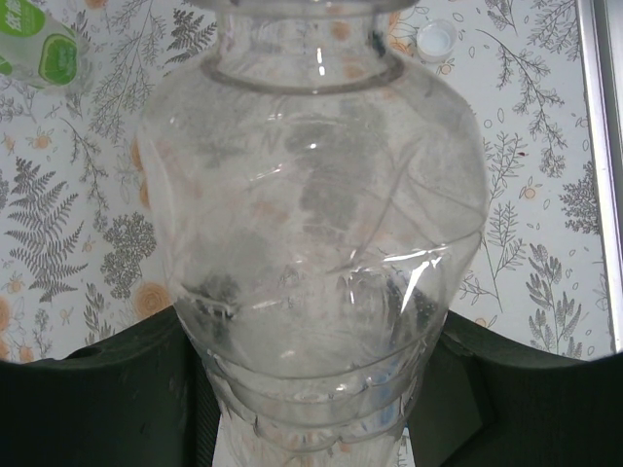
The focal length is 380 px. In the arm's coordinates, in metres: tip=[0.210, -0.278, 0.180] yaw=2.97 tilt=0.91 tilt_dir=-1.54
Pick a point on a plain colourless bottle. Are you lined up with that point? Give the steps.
Plain colourless bottle: pixel (311, 224)
Spot straight below the gripper: (365, 259)
Gap right in the picture: about -0.045 m
Gap up in the picture: about 0.030 m
Picture right, in the arm's axes = (cos(yaw), sin(yaw)) = (cos(2.97), sin(2.97)) = (-0.985, 0.171)
Picture up, in the arm's axes = (-sin(yaw), cos(yaw)) = (-0.171, -0.985)
Move = gap right * picture right + gap up * picture up = -0.045 * (-0.985, 0.171) + 0.030 * (-0.171, -0.985) = (0.039, -0.037) m
New position = tip + move = (0.210, -0.278) + (0.039, -0.037) = (0.249, -0.315) m
Length of the move = sqrt(0.039^2 + (-0.037)^2) = 0.054 m
Lined up (within 0.02 m)? 0.054 >= 0.02, so no
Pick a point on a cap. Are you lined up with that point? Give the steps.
Cap: pixel (437, 40)
Spot straight below the gripper: (365, 259)
Gap right in the picture: about 0.060 m
Gap up in the picture: about 0.177 m
Picture right, in the arm's axes = (cos(yaw), sin(yaw)) = (cos(2.97), sin(2.97)) = (-0.985, 0.171)
Picture up, in the arm's axes = (-sin(yaw), cos(yaw)) = (-0.171, -0.985)
Move = gap right * picture right + gap up * picture up = 0.060 * (-0.985, 0.171) + 0.177 * (-0.171, -0.985) = (-0.089, -0.164) m
New position = tip + move = (0.210, -0.278) + (-0.089, -0.164) = (0.121, -0.442) m
Length of the move = sqrt((-0.089)^2 + (-0.164)^2) = 0.187 m
Lined up (within 0.02 m)? 0.187 >= 0.02, so no
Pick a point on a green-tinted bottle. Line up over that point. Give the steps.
Green-tinted bottle: pixel (39, 50)
Spot straight below the gripper: (365, 259)
Gap right in the picture: about -0.268 m
Gap up in the picture: about 0.179 m
Picture right, in the arm's axes = (cos(yaw), sin(yaw)) = (cos(2.97), sin(2.97)) = (-0.985, 0.171)
Picture up, in the arm's axes = (-sin(yaw), cos(yaw)) = (-0.171, -0.985)
Move = gap right * picture right + gap up * picture up = -0.268 * (-0.985, 0.171) + 0.179 * (-0.171, -0.985) = (0.233, -0.222) m
New position = tip + move = (0.210, -0.278) + (0.233, -0.222) = (0.443, -0.500) m
Length of the move = sqrt(0.233^2 + (-0.222)^2) = 0.322 m
Lined up already (within 0.02 m)? 0.322 >= 0.02, so no
